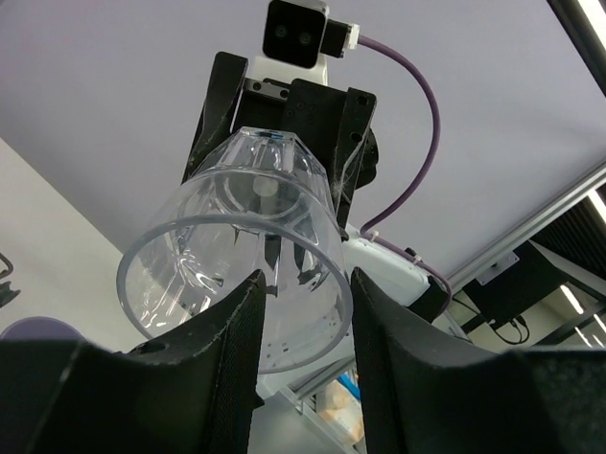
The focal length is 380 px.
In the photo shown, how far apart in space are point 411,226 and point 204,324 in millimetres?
790

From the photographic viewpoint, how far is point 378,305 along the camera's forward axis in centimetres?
10.3

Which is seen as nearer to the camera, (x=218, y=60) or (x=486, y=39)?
(x=218, y=60)

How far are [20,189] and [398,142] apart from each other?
703mm

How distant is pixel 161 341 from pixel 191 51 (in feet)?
2.51

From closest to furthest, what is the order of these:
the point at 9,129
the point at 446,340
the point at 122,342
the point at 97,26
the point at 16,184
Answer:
the point at 446,340, the point at 122,342, the point at 16,184, the point at 97,26, the point at 9,129

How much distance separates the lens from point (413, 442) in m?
0.06

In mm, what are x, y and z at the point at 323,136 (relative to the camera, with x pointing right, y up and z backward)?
(14, 63, -263)

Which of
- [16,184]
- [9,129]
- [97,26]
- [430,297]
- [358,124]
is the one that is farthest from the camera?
[9,129]

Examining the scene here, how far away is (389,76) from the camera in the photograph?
740 millimetres

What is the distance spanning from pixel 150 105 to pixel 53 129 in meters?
0.20

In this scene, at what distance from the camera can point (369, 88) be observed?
29.35 inches

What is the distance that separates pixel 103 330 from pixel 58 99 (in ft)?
1.57

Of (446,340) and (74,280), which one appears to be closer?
(446,340)

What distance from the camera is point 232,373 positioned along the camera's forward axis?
87 mm

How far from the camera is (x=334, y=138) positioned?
264mm

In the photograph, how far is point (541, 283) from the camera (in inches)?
36.45

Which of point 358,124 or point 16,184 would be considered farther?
point 16,184

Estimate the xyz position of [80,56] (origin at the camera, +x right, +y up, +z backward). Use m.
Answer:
(-0.430, 0.330, -0.726)

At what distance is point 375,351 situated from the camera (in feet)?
0.28

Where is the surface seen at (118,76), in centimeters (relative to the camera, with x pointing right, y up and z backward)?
(-36.2, 29.6, -73.7)

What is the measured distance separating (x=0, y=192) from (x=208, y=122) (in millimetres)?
577

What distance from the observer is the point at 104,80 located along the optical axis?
0.74 m
